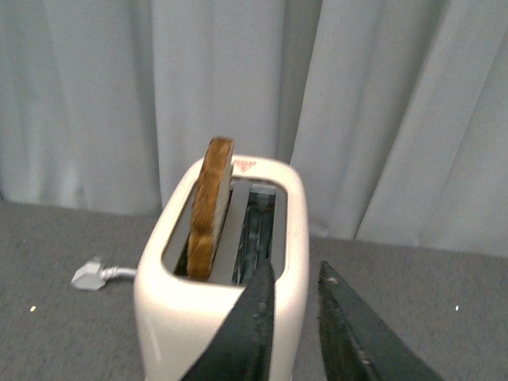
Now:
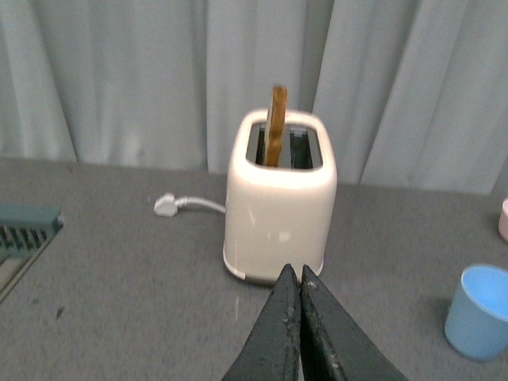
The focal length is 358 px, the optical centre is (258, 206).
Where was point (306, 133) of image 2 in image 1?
[274, 194]
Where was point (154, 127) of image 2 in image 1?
[91, 162]
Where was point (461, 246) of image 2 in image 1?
[489, 347]
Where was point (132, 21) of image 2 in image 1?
[50, 25]
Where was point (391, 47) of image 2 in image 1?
[400, 70]
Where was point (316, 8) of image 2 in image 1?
[298, 14]
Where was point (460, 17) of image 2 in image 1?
[501, 31]
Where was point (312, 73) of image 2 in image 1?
[294, 100]
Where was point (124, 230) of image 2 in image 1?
[25, 313]
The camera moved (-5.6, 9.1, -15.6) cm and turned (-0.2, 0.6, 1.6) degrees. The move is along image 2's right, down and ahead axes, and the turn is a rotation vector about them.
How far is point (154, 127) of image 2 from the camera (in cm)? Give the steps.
Match in image 1: (91, 162)
Lens distortion: small
With the camera's turn undone = (91, 162) rotated by (0.2, -0.6, -1.6) degrees = (85, 165)
Shift in x = 85 − 154 = -69 px
Pixels from centre = 85 − 258 = -173 px
Depth = (focal length × move right − pixels from centre × move ahead) ÷ shift = (358 × (-5.6) − (-173) × (-15.6)) ÷ (-69) = (-2004.8 − 2698.8) ÷ (-69) = -4703.6 ÷ (-69) = 68.2 cm
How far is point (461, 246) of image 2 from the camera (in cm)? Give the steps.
Match in image 1: (489, 347)
Lens distortion: small
With the camera's turn undone = (489, 347) rotated by (0.2, -0.6, -1.6) degrees = (487, 338)
Shift in y = 338 − 246 = 92 px
Pixels from centre = 338 − 206 = 132 px
Depth = (focal length × move down − pixels from centre × move ahead) ÷ shift = (358 × 9.1 − 132 × (-15.6)) ÷ 92 = (3257.8 − (-2059.2)) ÷ 92 = 5317 ÷ 92 = 57.8 cm
